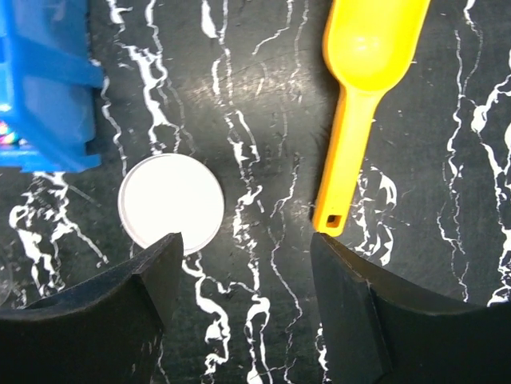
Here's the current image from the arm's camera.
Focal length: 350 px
Under 90 mm from my fingertips to the yellow scoop at (373, 28)?

no

Approach-axis distance from fingertips to the white round lid at (171, 198), please. Use millimetres.

101 mm

Give me the side offset to the white round lid at (171, 198), measured from the fingertips. Use millimetres.

left: 62 mm

